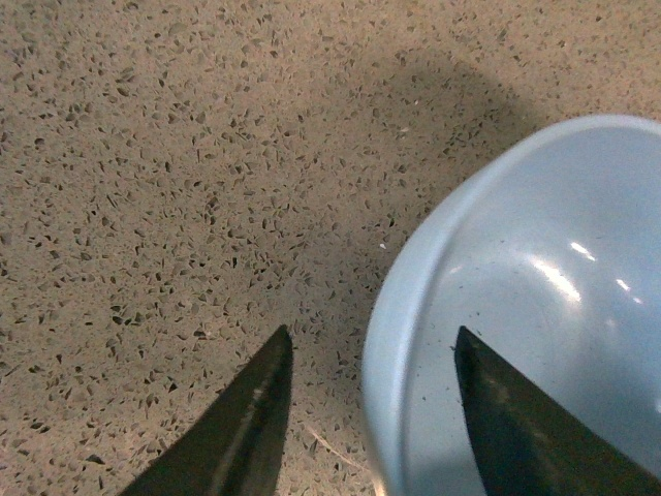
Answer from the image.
Estimate depth: the spot at pixel [37, 456]. I need it in centimetres.
=> 10.5 cm, roughly.
What's the depth of the spot at pixel [107, 163] in this frame, in centimetres?
=> 11.7 cm.
Given the spot at pixel [434, 25] and the spot at pixel [107, 99], return the one closer to the camera.
=> The closer one is the spot at pixel [107, 99].
Please tell me the depth of the spot at pixel [187, 261] as seen from the camera. I need it in centimetres.
=> Somewhere near 12.1 cm.
Find the distance between the spot at pixel [336, 252] and the camera. I need it in centimetres.
=> Roughly 13.4 cm from the viewpoint.
Find the real distance, not the image one, between the spot at pixel [434, 25] and the spot at pixel [107, 99]. I need it in centimetres.
=> The distance is about 11.7 cm.
